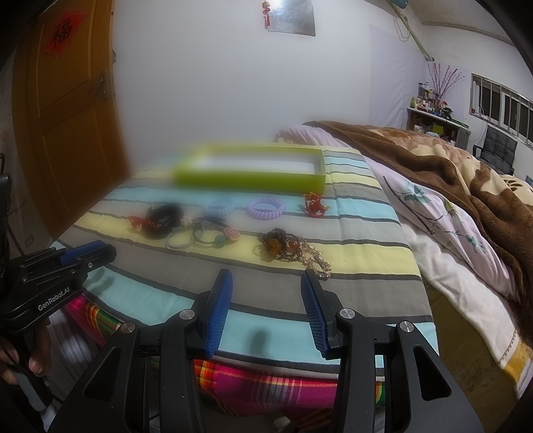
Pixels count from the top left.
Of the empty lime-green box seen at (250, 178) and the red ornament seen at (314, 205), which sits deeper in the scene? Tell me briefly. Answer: The empty lime-green box is further.
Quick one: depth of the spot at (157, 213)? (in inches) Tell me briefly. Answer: Somewhere near 11.1 inches.
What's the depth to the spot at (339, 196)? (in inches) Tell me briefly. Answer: The spot at (339, 196) sits about 12.2 inches away.
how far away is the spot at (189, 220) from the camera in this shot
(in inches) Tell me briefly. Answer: The camera is 10.2 inches from the spot at (189, 220).
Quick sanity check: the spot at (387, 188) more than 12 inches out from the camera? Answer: yes
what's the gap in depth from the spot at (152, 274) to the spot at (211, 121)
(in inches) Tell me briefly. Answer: Close to 42.8 inches.
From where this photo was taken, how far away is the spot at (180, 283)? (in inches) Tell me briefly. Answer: Around 7.5 inches.
